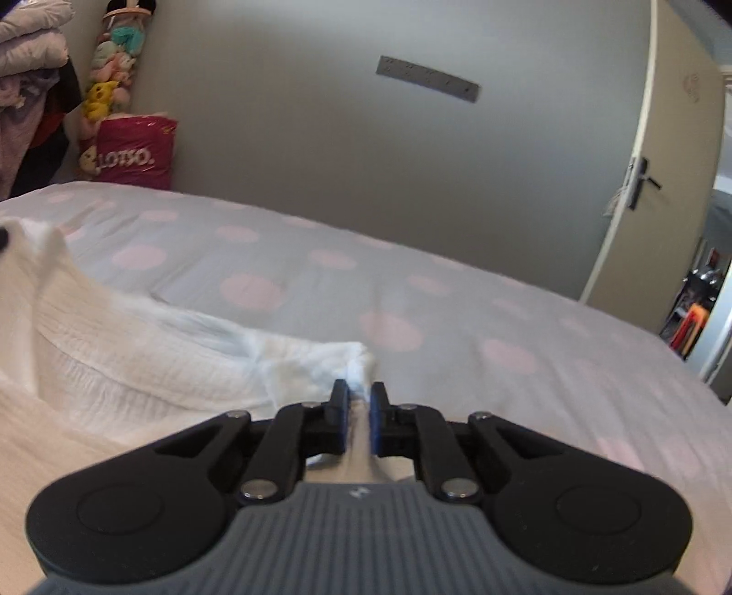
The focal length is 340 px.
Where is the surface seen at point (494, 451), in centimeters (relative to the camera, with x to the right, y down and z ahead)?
(3.0, 3.3, 6.8)

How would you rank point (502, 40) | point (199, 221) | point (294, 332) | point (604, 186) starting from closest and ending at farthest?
point (294, 332)
point (199, 221)
point (502, 40)
point (604, 186)

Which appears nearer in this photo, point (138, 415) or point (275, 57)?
point (138, 415)

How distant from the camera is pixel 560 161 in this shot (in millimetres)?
1228

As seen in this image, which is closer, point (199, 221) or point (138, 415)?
point (138, 415)

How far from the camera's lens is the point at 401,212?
1392mm

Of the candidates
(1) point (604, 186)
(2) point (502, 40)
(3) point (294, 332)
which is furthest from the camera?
(1) point (604, 186)

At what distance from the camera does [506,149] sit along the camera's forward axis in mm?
1256

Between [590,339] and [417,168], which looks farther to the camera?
[417,168]

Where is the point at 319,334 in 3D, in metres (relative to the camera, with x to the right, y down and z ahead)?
(-0.039, 0.025, 0.314)

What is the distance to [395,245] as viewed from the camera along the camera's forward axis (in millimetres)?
668

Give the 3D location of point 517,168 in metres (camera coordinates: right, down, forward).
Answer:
(0.672, -0.598, 1.275)

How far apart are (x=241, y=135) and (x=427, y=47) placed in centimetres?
90.1

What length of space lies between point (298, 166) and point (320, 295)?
1148mm

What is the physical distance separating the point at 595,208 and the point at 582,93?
1.830ft

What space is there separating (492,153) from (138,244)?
136.2 cm

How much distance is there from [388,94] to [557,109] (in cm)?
76.5

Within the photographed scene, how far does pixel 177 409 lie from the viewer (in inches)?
6.59

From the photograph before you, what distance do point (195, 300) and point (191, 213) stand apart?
0.310m

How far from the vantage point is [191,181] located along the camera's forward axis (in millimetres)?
1369

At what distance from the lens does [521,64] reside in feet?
3.605

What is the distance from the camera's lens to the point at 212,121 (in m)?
1.266

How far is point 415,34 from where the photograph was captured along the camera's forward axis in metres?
1.103
